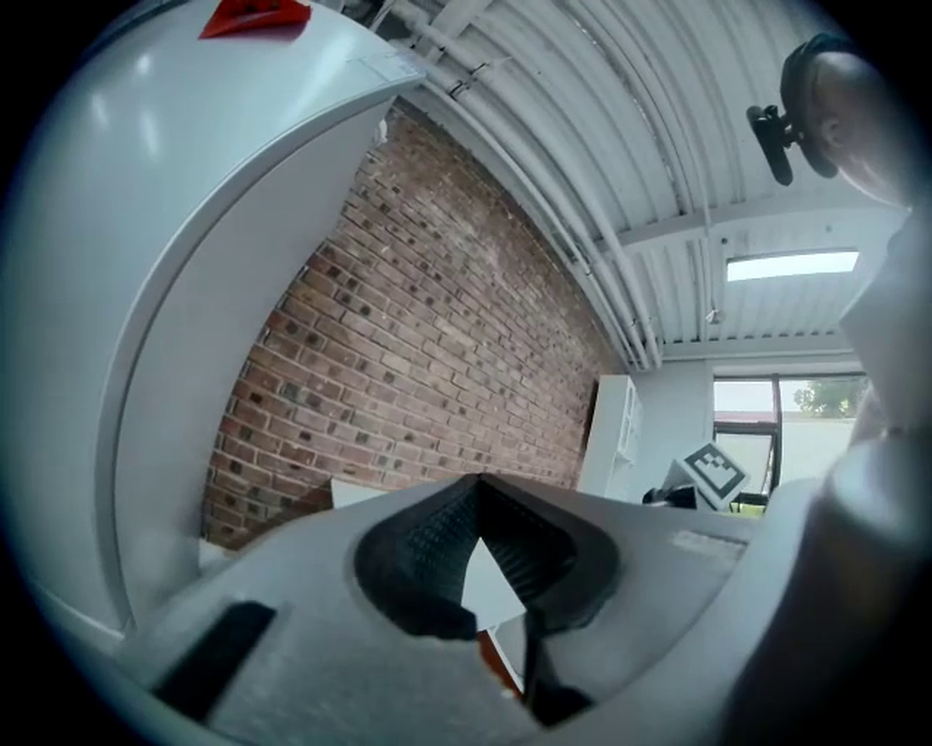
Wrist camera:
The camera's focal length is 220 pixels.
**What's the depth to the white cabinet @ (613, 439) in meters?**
Approximately 1.540 m.

